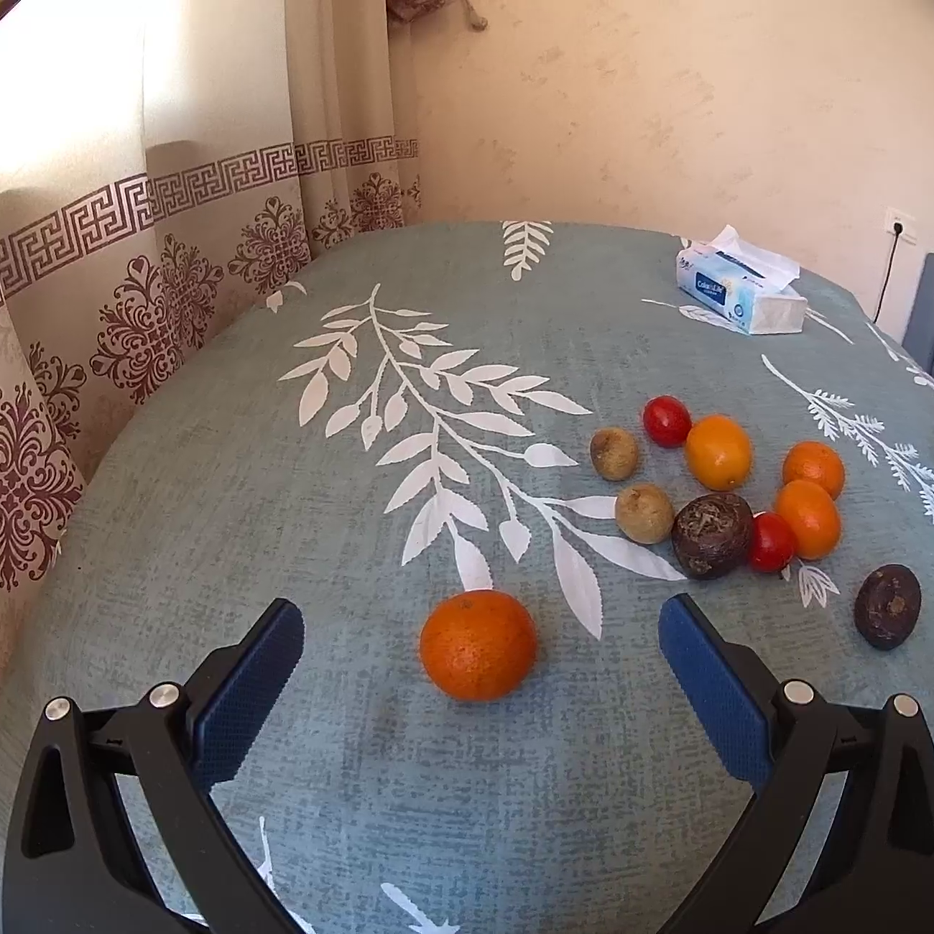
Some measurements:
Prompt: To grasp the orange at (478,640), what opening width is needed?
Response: 3.7 centimeters

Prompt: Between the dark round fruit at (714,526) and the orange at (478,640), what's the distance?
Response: 11.1 centimeters

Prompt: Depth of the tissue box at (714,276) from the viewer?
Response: 35.9 centimeters

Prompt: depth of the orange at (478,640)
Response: 12.5 centimeters

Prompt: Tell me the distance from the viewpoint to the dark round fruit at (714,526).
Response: 16.7 centimeters

